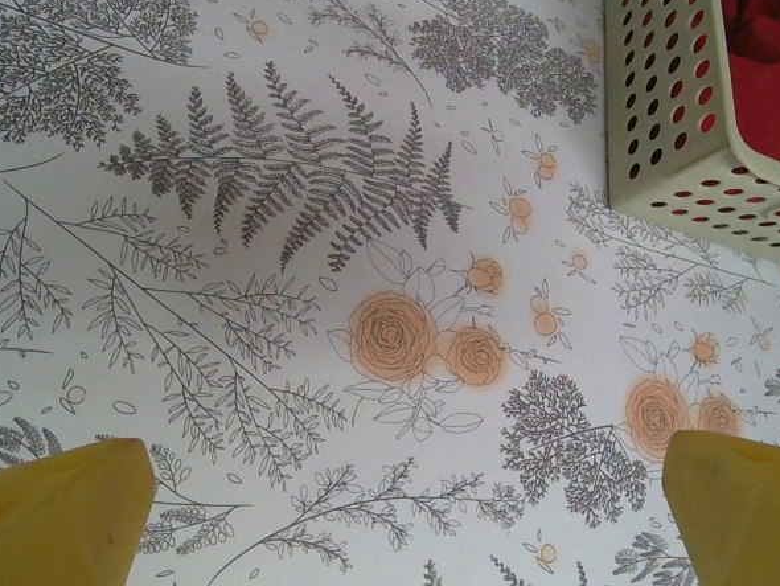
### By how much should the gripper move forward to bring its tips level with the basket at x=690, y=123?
approximately 17.2 centimeters

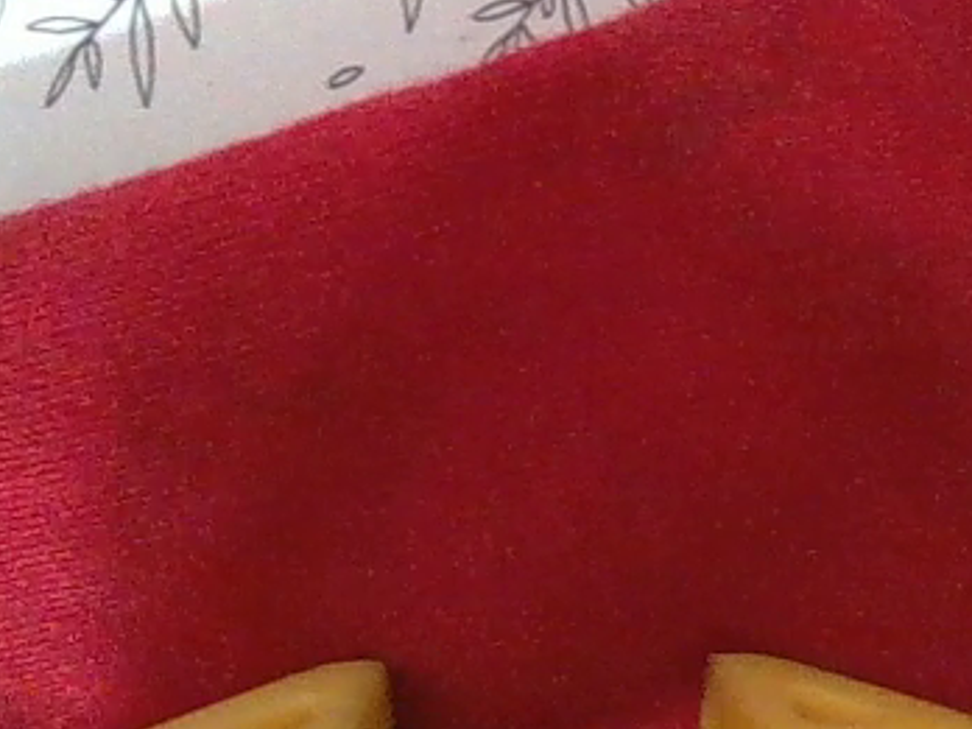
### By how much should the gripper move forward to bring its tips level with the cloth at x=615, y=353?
approximately 0.8 centimeters

